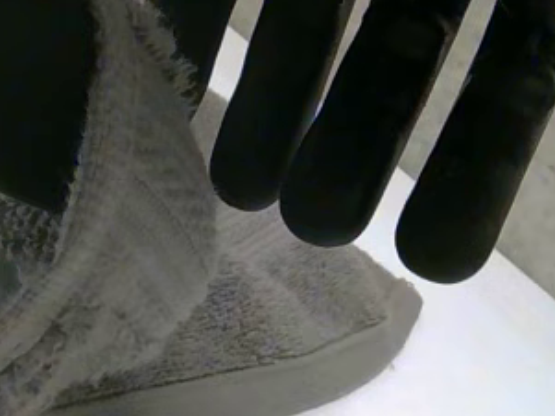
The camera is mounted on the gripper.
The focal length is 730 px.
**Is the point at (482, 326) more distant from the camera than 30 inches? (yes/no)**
no

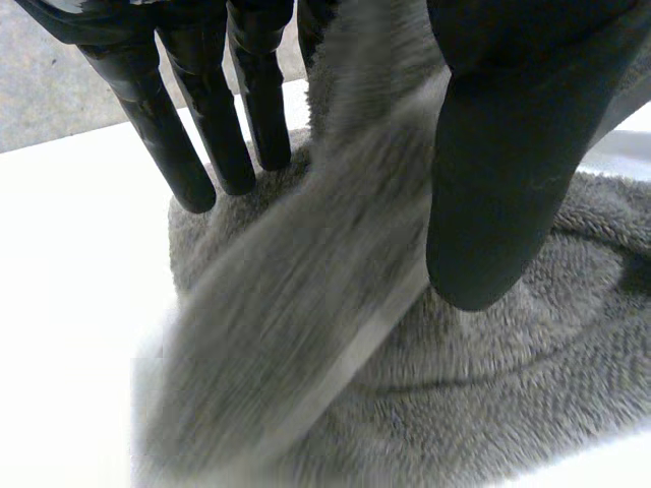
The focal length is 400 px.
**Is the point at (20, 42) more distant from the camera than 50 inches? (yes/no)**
no

